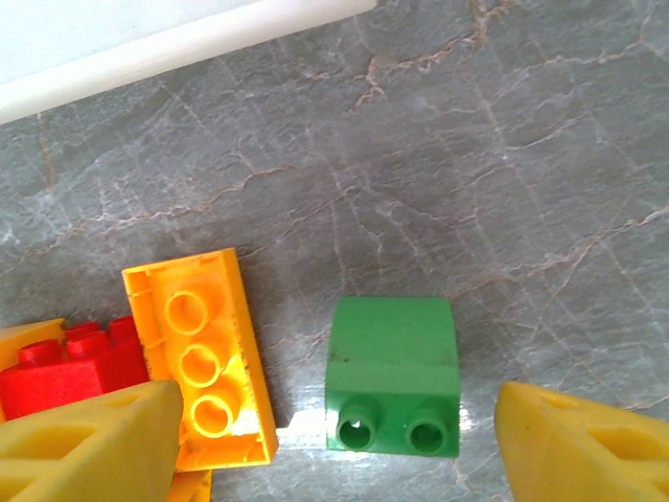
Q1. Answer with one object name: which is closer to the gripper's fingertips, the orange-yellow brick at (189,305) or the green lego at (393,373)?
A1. the green lego

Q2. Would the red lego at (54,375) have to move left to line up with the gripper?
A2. no

